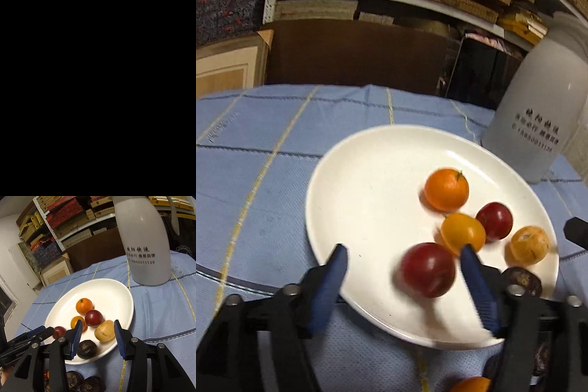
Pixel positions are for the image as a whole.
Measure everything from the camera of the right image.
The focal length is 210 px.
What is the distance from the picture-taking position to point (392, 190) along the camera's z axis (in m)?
0.224

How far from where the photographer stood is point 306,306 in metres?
0.068

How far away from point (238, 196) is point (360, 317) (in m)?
0.169

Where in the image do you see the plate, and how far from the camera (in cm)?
(354, 175), 21.6 cm

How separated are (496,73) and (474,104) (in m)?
0.217

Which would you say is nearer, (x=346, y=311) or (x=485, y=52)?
(x=346, y=311)

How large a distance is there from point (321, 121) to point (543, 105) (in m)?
0.336

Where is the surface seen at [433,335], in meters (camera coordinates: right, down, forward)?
(0.026, 0.091, 0.116)

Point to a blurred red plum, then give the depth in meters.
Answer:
(428,270), 0.134 meters

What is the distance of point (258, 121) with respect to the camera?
279 mm

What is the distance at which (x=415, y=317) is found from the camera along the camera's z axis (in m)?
0.136

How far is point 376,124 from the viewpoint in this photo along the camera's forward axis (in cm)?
33.1

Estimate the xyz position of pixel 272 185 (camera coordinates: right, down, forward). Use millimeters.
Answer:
(-128, -11, 204)

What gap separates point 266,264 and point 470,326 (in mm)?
166

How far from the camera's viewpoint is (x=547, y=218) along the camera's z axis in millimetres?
203

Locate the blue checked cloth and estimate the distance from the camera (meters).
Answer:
(232,175), 0.199 meters

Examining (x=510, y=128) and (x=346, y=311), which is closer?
(x=346, y=311)

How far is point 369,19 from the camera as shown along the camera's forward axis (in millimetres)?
735

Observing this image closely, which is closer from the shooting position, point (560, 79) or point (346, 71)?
point (560, 79)

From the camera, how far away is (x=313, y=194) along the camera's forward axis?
0.163 metres
